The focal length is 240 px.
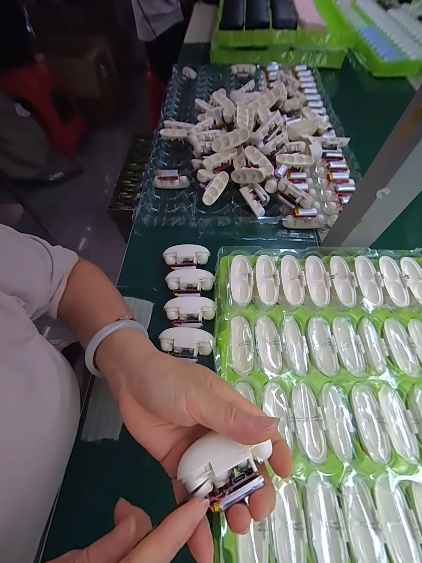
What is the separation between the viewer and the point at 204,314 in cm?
29.5

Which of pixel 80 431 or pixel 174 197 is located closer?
pixel 80 431

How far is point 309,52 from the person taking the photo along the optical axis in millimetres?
674

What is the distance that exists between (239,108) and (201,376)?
45.8cm

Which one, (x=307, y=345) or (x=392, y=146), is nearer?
(x=392, y=146)

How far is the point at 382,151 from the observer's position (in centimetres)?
23.4

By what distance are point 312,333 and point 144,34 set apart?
2102mm

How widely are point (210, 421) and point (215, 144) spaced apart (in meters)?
0.411

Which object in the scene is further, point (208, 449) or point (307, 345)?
point (307, 345)

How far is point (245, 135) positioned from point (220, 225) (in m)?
0.160

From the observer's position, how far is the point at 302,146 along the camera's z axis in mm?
419

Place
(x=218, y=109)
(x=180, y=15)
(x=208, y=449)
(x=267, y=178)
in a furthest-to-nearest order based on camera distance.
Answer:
(x=180, y=15)
(x=218, y=109)
(x=267, y=178)
(x=208, y=449)

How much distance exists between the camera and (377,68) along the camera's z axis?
2.181 feet

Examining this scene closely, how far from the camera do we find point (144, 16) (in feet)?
4.350

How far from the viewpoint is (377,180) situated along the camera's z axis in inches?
9.51

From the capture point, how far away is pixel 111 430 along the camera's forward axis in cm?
24.9

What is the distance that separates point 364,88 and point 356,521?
1030 mm

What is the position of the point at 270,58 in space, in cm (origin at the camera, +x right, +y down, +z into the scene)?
(17.2, -64.5, 68.3)

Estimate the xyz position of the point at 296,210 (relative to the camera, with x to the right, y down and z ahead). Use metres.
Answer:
(0.133, -0.109, 0.365)

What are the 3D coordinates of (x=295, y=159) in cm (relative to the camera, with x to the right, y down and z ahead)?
(14.5, -20.9, 40.4)

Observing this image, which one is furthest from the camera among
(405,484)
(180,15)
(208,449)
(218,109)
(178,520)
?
(180,15)

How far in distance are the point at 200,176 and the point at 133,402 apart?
0.339 m

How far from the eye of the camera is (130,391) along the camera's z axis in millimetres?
176
